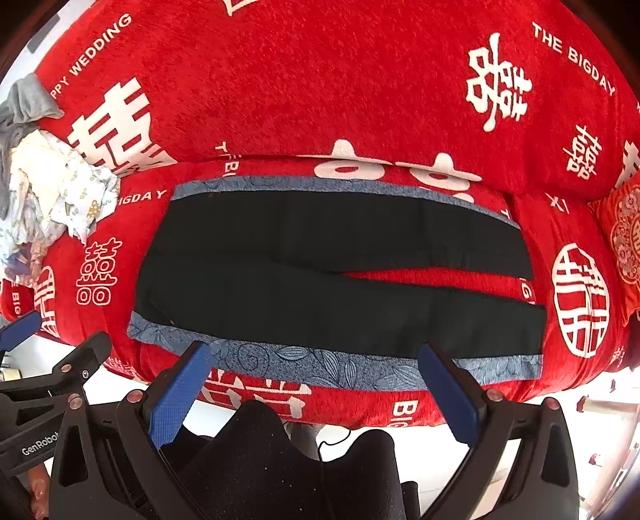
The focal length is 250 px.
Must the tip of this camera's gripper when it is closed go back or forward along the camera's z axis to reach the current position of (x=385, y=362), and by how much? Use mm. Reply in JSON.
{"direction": "forward", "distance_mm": 166}

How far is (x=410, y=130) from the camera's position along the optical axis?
33.4 cm

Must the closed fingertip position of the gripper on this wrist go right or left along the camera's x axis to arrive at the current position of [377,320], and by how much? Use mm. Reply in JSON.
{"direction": "right", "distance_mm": 80}

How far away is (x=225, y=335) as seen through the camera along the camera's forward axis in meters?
0.317

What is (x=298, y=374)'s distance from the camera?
305 millimetres

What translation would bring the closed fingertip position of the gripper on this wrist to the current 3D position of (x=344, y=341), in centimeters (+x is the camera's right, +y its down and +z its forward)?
(3.8, 5.0, 17.6)

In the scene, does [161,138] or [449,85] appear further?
[161,138]

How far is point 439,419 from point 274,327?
28.8 centimetres

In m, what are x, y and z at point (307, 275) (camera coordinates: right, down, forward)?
(-0.009, 0.004, 0.330)

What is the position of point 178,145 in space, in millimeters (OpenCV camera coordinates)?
(-285, -269, 416)

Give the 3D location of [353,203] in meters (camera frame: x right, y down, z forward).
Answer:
(0.063, -0.108, 0.375)

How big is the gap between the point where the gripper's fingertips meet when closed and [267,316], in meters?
0.201

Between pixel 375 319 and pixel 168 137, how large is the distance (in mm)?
517

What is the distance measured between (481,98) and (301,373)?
0.509 meters

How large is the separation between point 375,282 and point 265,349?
0.554 ft

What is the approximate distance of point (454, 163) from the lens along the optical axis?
0.360m

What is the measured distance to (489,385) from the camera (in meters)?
0.278

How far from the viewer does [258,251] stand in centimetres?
35.7

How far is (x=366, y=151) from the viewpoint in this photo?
1.243 feet

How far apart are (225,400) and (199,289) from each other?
18.2cm

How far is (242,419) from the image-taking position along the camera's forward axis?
28.3 cm

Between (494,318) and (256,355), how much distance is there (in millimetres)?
348

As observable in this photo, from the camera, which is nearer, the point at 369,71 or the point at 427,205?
the point at 369,71

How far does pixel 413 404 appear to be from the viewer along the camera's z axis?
297 millimetres
